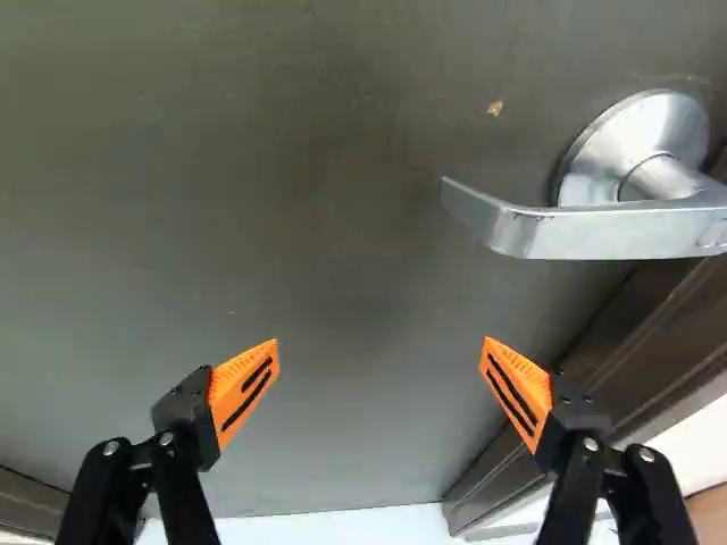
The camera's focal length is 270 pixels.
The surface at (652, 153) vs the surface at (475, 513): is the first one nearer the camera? yes
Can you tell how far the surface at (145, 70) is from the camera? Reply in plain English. The camera is separated from the surface at (145, 70) by 12.3 cm.
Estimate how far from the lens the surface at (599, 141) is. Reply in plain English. In this image, the depth of the surface at (599, 141) is roughly 14.9 cm.
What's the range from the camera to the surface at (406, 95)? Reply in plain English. In this image, the depth of the surface at (406, 95) is roughly 13.7 cm.
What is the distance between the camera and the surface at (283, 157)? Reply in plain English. From the lens, the surface at (283, 157) is about 15.2 cm away.
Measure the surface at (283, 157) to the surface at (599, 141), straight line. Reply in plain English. The 3D distance between the surface at (283, 157) and the surface at (599, 141) comes to 17.7 cm.
